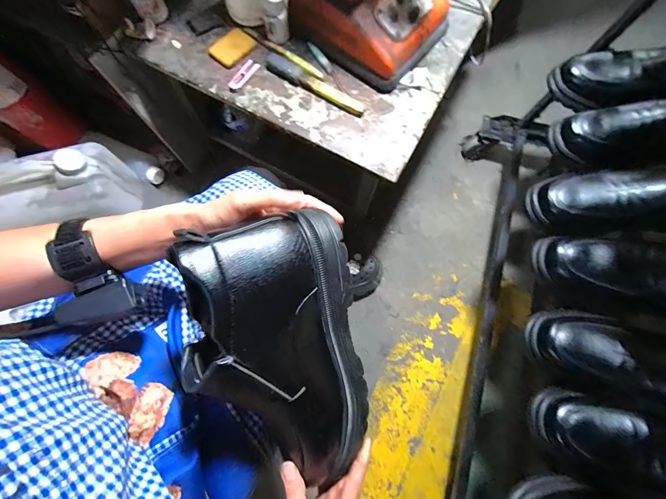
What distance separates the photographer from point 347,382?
297mm

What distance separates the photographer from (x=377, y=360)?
2.688 ft

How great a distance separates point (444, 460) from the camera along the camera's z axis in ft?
2.507

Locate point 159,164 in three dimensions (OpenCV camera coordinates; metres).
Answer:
(-0.486, -0.237, 0.872)

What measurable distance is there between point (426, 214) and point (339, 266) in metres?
0.672

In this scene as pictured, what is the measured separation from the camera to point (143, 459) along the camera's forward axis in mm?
276

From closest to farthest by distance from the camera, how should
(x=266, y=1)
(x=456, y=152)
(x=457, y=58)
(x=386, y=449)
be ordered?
(x=266, y=1), (x=457, y=58), (x=386, y=449), (x=456, y=152)

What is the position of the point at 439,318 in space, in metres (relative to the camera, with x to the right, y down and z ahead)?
(0.288, 0.187, 0.841)

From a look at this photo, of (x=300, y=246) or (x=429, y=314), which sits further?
(x=429, y=314)

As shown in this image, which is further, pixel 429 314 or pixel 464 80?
pixel 464 80

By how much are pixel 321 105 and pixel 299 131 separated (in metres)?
0.062

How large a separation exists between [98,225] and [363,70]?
0.464 m

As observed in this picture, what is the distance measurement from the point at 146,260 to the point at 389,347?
0.664 m

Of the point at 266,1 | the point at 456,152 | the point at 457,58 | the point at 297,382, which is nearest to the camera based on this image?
the point at 297,382

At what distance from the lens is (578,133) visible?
50.6cm

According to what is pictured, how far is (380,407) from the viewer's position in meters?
0.791

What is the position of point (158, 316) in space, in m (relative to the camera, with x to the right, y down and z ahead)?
(-0.222, 0.085, 0.395)

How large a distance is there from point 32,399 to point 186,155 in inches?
29.40

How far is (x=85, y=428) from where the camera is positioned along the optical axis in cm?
23.3

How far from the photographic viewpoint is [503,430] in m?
0.791

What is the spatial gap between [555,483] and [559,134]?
1.756ft

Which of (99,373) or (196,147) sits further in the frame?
(196,147)

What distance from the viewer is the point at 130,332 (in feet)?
1.201
